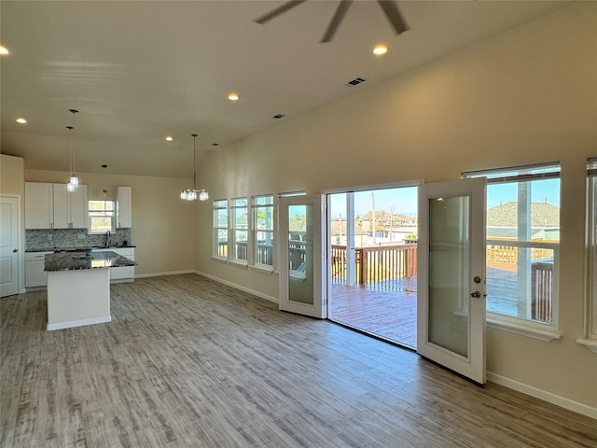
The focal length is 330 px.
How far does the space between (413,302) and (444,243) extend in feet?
9.58

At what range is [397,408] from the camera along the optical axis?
9.49 ft

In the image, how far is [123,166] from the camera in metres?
8.84

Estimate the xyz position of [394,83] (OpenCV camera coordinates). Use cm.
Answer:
(123, -181, 429)

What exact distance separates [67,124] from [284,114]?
419 cm

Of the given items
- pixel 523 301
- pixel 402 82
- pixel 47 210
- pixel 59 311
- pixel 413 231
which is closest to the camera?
pixel 523 301

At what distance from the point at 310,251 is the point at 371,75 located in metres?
2.87

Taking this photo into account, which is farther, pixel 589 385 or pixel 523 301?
pixel 523 301

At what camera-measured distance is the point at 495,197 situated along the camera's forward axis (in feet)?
11.5

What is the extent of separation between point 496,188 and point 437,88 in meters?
1.32

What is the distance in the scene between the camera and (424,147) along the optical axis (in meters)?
3.95

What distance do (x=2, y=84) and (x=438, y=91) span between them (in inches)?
218

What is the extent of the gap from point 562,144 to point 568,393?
217cm

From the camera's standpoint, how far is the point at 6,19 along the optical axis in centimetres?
292

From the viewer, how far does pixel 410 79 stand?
4086 mm

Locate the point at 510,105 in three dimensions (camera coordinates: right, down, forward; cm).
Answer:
(205, -114, 322)

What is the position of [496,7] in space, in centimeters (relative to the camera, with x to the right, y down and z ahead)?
(169, -185, 284)

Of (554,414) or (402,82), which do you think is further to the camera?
(402,82)

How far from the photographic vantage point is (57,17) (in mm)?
2910

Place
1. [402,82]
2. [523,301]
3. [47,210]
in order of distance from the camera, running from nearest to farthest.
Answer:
[523,301] → [402,82] → [47,210]

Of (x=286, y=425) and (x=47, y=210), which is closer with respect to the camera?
(x=286, y=425)

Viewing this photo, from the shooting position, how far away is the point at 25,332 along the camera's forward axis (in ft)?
16.0

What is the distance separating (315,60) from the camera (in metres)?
3.77
